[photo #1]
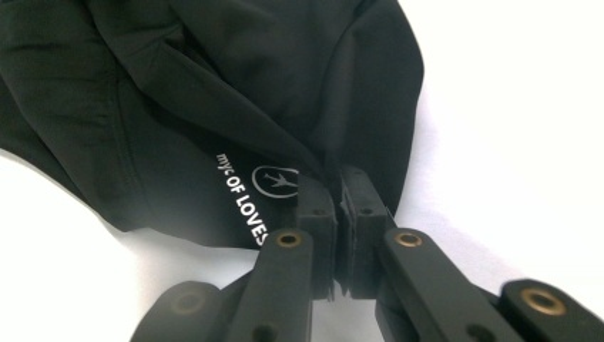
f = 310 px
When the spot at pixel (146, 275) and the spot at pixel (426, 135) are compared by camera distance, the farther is the spot at pixel (426, 135).
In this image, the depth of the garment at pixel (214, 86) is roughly 13.6cm.
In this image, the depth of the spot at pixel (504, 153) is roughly 14.5cm.
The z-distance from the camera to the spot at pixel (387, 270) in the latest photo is 6.8cm.
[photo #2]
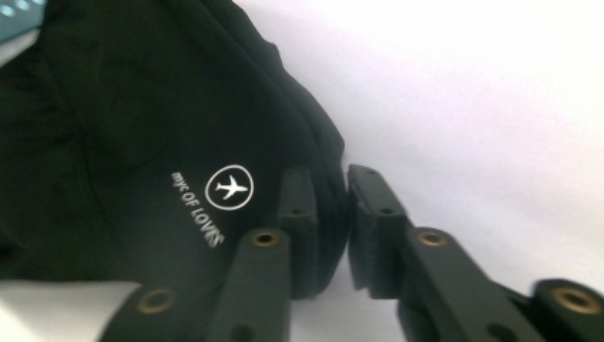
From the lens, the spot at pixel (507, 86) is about 20.0cm away.
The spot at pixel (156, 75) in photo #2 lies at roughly 17.0cm from the camera.
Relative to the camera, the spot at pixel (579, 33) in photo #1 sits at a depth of 18.4cm.
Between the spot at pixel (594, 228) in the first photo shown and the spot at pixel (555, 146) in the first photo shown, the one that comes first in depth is the spot at pixel (594, 228) in the first photo shown.
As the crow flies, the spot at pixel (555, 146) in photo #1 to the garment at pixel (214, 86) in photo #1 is 16.0cm.
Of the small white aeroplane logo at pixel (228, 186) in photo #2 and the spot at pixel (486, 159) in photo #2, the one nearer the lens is the small white aeroplane logo at pixel (228, 186) in photo #2.
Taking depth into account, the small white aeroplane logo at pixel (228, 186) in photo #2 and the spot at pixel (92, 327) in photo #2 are 9.1cm apart.
